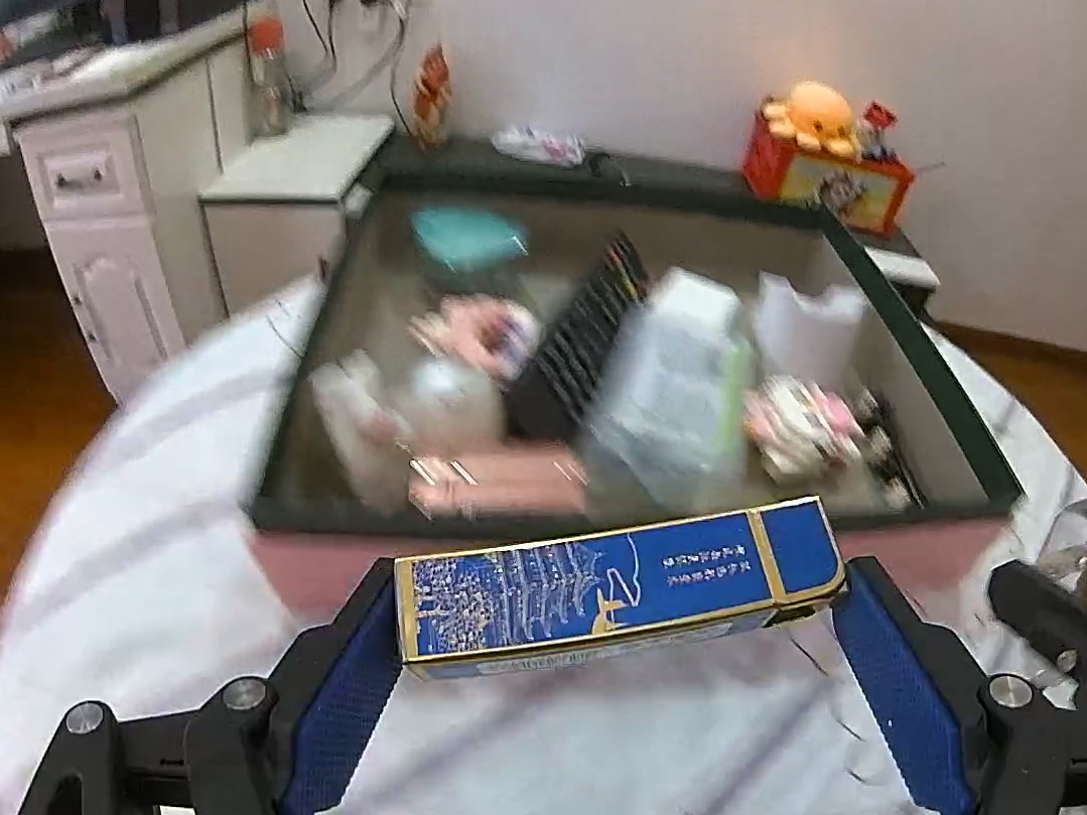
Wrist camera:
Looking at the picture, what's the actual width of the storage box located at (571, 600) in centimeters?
2.0 cm
